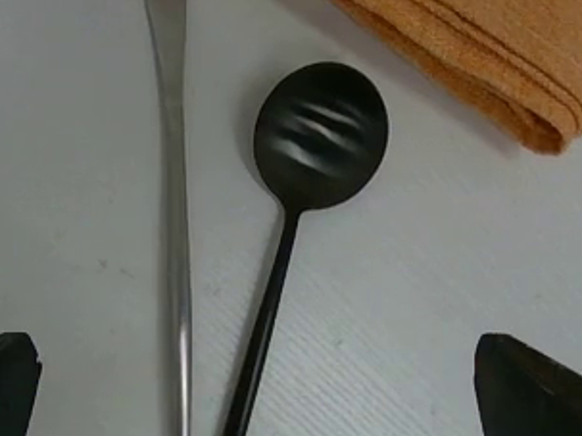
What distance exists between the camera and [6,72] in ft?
0.83

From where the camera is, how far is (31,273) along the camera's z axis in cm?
24.6

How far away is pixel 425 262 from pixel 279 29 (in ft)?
0.35

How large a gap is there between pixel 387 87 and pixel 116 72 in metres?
0.11

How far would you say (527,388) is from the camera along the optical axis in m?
0.12

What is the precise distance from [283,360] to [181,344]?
0.04 metres

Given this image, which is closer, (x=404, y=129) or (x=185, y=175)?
(x=185, y=175)

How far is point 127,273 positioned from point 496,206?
15.4 centimetres

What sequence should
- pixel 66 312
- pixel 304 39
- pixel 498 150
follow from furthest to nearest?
pixel 498 150 > pixel 304 39 > pixel 66 312

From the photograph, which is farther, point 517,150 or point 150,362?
point 517,150

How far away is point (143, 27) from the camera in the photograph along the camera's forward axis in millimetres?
273

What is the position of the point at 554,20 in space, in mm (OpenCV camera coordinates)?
(102, -76, 294)

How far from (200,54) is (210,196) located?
5.3 cm

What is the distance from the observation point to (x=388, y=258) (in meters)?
0.29

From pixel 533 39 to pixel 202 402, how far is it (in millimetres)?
181

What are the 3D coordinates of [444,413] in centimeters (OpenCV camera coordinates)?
(6.0, 7.7, 29.0)

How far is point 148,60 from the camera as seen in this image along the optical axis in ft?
0.89

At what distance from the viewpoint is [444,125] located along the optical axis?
1.019 ft

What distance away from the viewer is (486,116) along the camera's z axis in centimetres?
30.9

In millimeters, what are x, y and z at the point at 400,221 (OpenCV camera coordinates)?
(43, 2, 297)

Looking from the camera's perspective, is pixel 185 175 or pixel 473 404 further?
pixel 473 404

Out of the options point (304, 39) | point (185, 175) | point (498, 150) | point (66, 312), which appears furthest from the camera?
point (498, 150)

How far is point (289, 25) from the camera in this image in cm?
29.3
